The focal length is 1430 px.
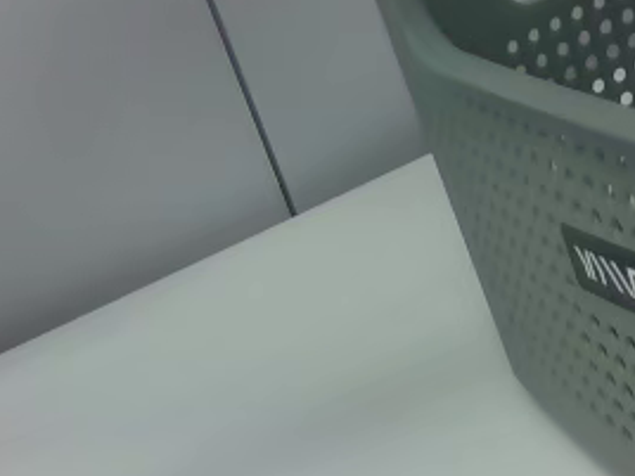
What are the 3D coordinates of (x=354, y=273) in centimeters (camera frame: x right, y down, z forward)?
(1.8, 1.8, 71.2)

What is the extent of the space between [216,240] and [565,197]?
1.482 feet

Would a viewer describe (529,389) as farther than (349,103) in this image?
No

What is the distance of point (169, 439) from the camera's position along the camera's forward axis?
628mm

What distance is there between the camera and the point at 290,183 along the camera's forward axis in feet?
2.74

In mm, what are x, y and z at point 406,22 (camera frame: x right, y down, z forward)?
(28, -67, 450)

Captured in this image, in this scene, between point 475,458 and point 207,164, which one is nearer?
point 475,458

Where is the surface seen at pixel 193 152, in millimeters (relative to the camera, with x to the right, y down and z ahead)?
(-70, -48, 814)

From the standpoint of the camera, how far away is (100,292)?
2.704ft

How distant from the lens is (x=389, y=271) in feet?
2.30

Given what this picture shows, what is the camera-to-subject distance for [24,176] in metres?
0.79

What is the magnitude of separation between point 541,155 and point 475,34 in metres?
0.14

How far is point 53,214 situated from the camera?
80.2cm

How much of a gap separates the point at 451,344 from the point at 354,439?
69 millimetres

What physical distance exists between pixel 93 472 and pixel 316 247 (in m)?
0.19

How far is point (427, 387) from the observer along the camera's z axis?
58.7 cm

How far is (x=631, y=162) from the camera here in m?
0.35

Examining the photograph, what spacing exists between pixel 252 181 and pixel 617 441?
407 mm

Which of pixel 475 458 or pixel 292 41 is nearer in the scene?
pixel 475 458

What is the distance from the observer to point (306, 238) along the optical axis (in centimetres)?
77.7

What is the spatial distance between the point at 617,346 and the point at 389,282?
277 mm
